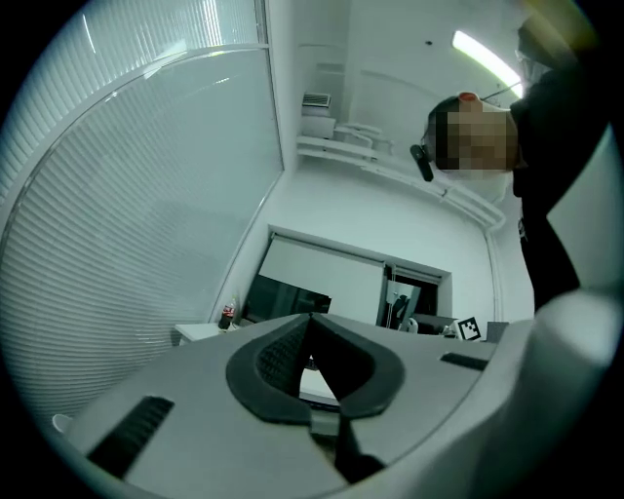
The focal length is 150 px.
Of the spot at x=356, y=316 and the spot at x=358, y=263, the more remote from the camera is the spot at x=358, y=263.
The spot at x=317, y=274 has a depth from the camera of 1.44 m.
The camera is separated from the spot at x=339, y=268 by 1.47 m.
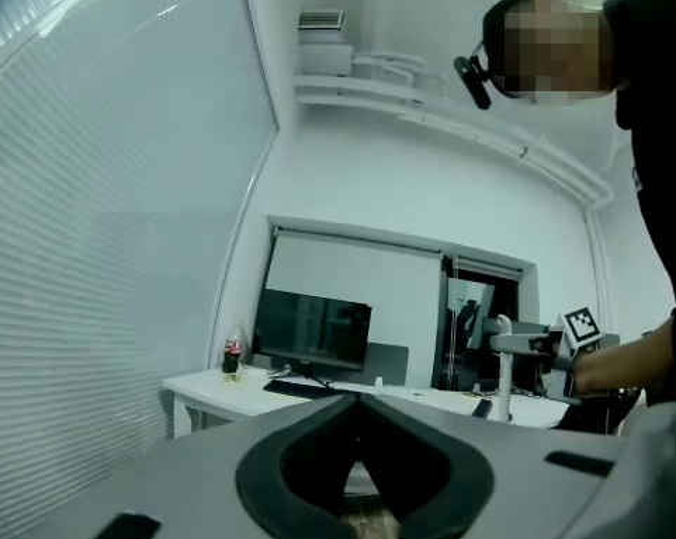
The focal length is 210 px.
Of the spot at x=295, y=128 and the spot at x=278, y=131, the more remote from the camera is the spot at x=295, y=128.
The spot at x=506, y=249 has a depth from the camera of 1.38 m.
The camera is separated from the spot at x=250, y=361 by 1.31 m.
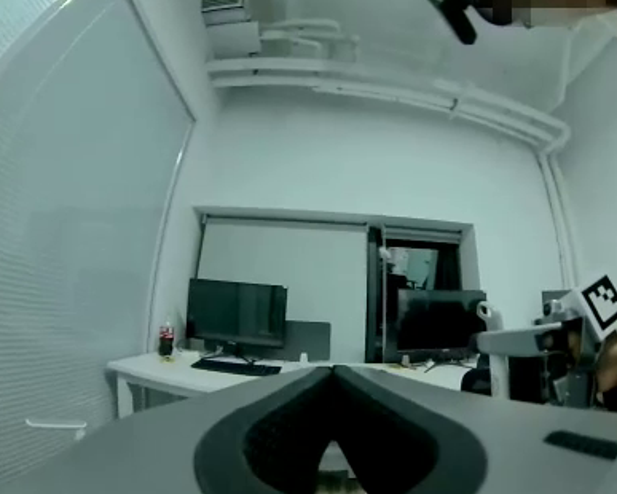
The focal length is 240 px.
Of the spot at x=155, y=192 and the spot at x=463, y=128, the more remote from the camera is the spot at x=463, y=128.
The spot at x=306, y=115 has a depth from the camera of 1.93 m.
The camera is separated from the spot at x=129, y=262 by 1.12 m.
